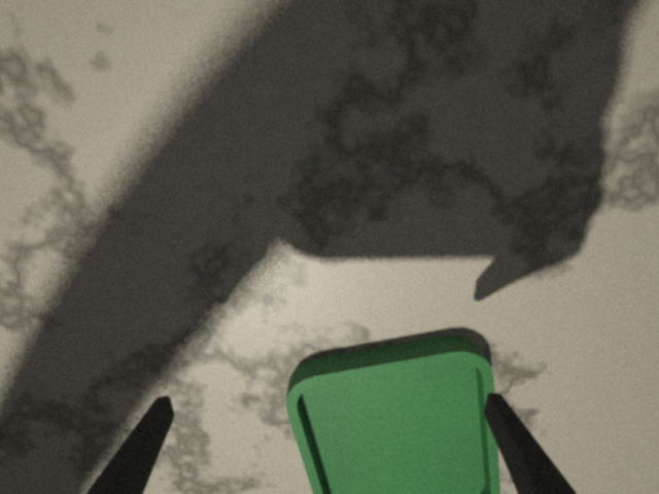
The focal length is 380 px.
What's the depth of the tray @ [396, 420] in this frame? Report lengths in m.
approximately 0.160 metres
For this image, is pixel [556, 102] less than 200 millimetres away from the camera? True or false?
true
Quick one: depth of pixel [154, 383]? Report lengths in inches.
approximately 6.1 inches
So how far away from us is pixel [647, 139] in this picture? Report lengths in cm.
approximately 12.2 centimetres
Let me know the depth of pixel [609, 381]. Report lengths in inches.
approximately 6.2 inches
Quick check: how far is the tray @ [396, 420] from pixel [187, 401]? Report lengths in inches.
approximately 3.5 inches
